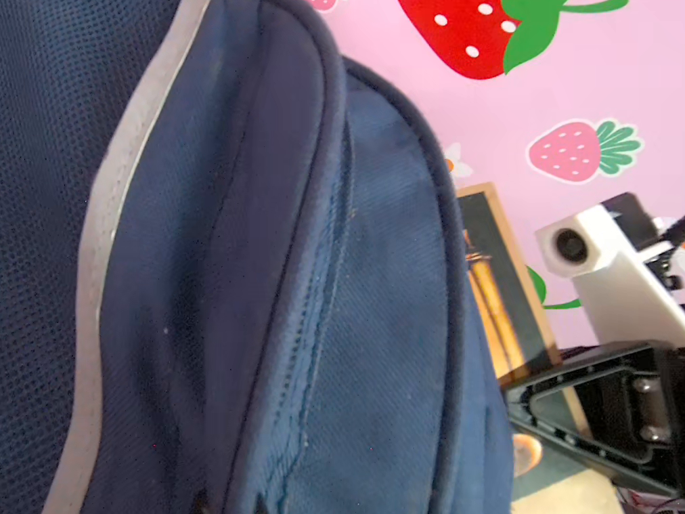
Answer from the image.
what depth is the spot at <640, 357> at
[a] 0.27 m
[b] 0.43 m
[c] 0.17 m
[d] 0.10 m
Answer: a
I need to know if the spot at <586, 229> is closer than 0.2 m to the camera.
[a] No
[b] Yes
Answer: a
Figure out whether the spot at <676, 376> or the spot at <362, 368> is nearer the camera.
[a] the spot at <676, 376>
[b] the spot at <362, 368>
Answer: b
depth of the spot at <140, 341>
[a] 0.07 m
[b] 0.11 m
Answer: b
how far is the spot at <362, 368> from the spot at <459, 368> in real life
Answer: 0.02 m
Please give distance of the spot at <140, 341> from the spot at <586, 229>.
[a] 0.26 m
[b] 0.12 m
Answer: a
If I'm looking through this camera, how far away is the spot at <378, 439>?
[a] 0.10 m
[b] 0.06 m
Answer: a
